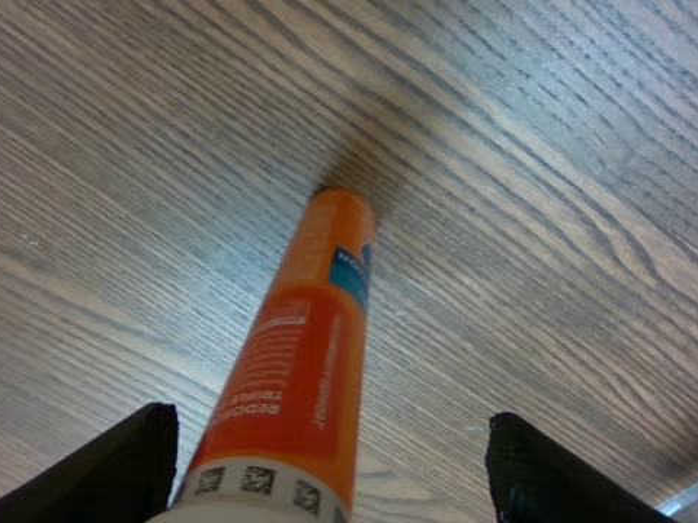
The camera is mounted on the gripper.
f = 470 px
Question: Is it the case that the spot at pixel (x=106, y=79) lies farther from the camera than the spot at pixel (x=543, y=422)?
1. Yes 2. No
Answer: 2

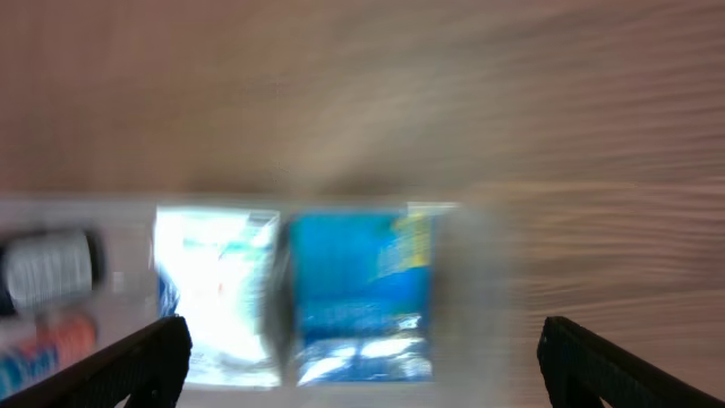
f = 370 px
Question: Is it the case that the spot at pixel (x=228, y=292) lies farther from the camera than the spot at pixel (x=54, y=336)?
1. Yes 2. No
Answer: 2

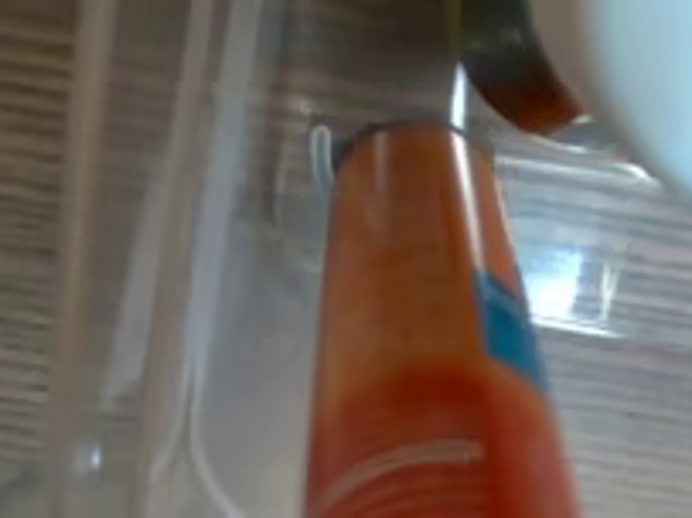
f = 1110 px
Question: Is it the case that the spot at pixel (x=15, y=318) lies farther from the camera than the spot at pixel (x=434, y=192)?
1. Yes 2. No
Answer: 1

